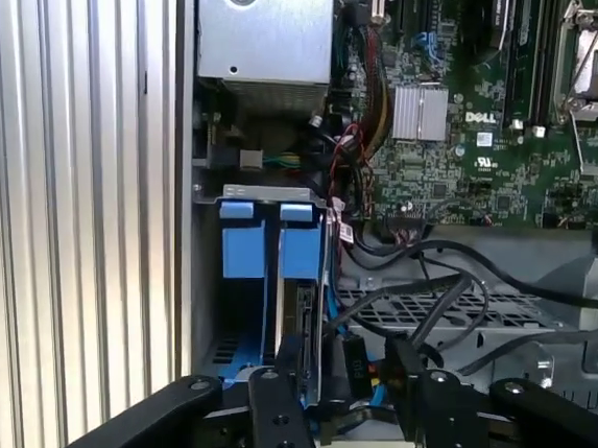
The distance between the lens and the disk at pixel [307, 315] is 22.5 centimetres.
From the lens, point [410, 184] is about 34.9 centimetres away.
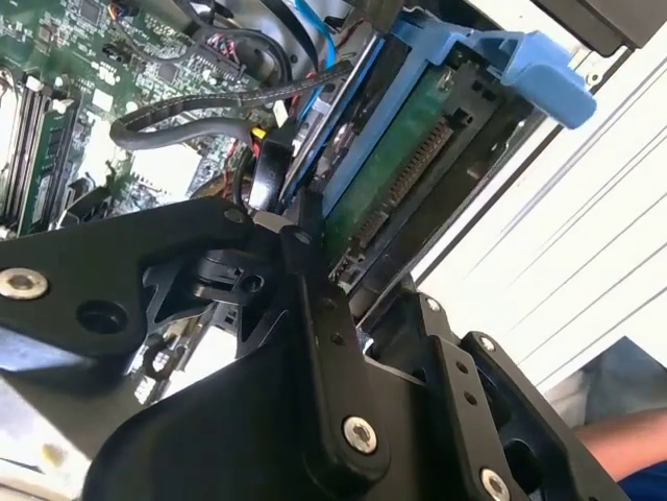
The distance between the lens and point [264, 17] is 27.7 centimetres.
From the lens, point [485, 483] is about 6.9 centimetres away.
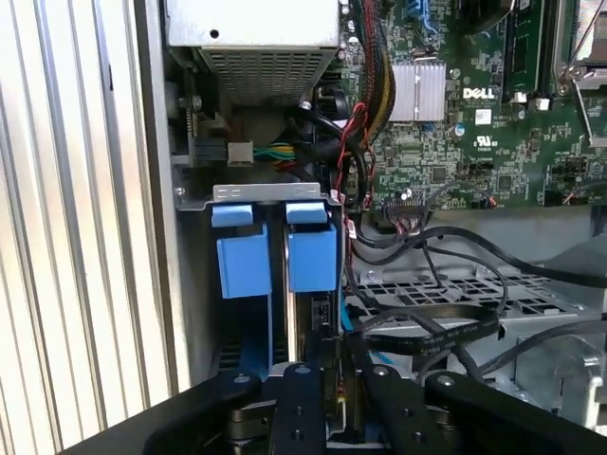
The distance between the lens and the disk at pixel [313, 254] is 16.1 centimetres.
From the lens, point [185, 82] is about 16.1 centimetres away.
